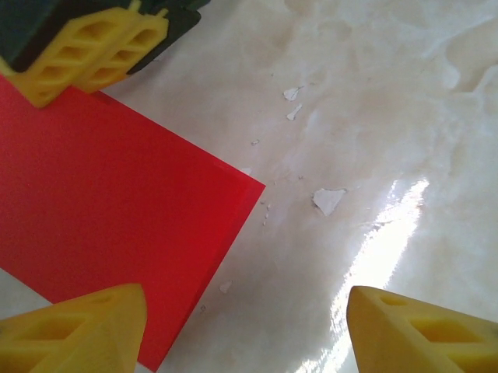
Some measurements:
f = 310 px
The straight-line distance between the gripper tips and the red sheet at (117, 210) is 59 millimetres.
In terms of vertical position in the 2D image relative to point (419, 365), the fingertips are further up.
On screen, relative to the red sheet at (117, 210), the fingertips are lower.
